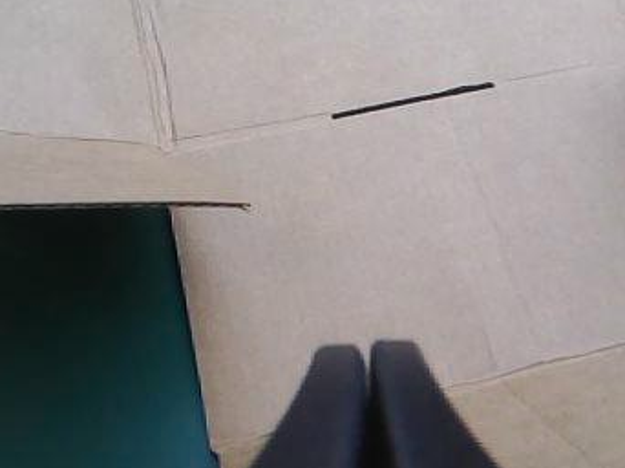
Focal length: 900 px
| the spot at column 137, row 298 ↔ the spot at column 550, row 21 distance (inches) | 7.3 |
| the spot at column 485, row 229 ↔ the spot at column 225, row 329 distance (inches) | 3.4 |
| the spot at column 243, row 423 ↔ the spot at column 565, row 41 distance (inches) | 7.2 |
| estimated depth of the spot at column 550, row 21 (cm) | 33.4 |
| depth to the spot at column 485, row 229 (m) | 0.286 |
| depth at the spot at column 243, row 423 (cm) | 25.7 |
